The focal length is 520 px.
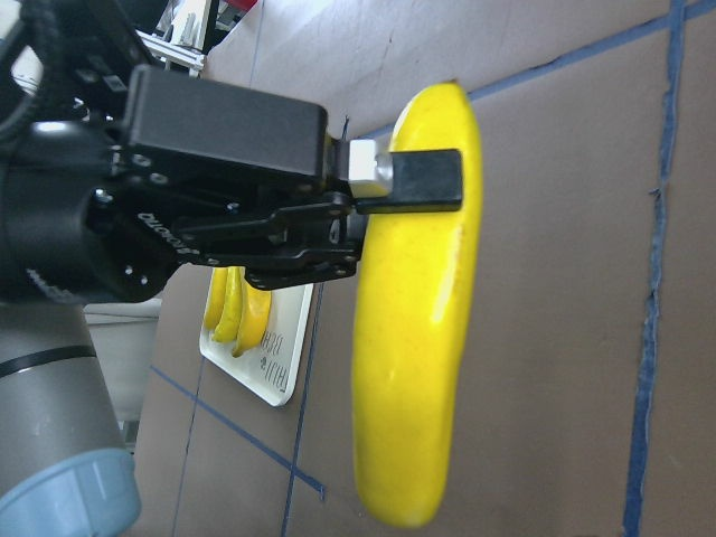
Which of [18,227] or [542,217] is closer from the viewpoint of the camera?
[18,227]

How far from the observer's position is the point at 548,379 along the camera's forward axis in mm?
351

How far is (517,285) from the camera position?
0.387 metres

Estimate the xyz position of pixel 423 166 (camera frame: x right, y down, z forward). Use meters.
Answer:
(0.024, -0.037, 0.192)

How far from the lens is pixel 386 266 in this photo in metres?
0.196

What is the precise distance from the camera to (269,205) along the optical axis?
19.8 cm

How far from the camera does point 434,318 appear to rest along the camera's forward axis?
0.613 ft

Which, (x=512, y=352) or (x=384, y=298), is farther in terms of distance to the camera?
(x=512, y=352)

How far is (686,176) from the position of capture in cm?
29.9

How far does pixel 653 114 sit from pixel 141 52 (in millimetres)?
295

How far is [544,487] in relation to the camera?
340 millimetres

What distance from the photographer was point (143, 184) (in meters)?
0.185

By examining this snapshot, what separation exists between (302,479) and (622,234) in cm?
44.0

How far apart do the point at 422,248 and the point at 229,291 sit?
65.7 cm

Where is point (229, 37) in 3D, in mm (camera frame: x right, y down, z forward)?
(-297, -526, 1185)

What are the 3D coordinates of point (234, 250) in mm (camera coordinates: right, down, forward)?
(-56, -7, 231)

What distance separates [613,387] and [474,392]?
11.3 cm

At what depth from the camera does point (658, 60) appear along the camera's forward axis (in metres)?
0.325

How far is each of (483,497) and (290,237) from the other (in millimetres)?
267

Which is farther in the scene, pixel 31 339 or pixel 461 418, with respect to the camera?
pixel 461 418

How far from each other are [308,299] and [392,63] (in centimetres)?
29.6

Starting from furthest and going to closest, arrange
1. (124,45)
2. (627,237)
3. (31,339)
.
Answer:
1. (627,237)
2. (31,339)
3. (124,45)

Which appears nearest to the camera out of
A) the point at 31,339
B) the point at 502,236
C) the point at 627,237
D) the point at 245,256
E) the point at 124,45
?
the point at 124,45
